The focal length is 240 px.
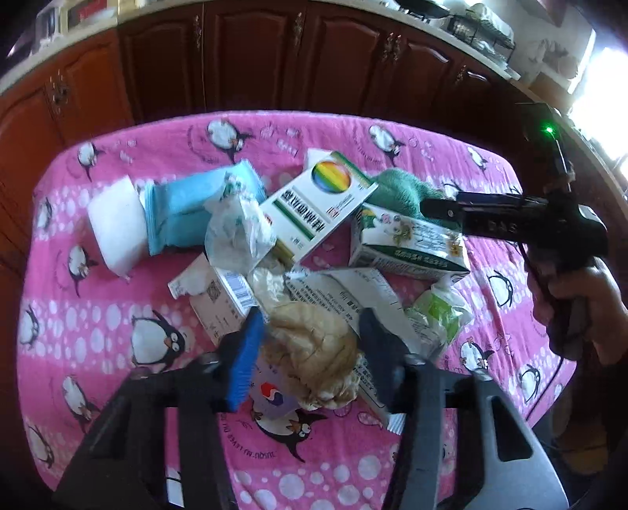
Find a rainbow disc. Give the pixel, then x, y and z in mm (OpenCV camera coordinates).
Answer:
[331, 177], at (18, -67, 196)

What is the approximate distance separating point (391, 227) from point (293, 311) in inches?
4.96

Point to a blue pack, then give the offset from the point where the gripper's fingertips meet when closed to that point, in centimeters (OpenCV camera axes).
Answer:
[192,208], offset (-9.4, -7.3, 4.3)

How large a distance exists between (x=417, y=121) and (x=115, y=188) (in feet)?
4.660

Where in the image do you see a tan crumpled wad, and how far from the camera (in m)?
(314, 353), 0.107 m

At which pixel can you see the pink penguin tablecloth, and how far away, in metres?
[118, 326], 0.154 metres

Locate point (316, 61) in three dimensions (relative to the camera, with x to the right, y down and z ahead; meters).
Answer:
(0.024, -0.845, 0.795)

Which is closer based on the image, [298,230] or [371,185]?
[298,230]

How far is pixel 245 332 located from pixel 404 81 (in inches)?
50.96

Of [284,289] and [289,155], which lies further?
[289,155]

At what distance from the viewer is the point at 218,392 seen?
6.4cm

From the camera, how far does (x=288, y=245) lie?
0.564 feet

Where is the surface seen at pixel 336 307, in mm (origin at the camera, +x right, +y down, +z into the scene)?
(17, 33, 153)

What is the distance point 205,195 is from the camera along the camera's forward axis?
182mm

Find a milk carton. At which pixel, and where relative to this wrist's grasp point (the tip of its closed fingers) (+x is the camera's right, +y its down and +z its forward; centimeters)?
(408, 247), offset (8.4, -4.2, 6.6)

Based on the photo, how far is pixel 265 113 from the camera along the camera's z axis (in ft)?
0.801

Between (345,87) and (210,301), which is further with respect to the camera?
(345,87)

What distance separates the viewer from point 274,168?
0.835 ft

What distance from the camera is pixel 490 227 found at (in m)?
0.135

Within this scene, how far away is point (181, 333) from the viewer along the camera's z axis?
166 millimetres

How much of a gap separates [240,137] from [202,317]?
0.630ft

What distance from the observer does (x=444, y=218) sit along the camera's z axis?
0.602ft
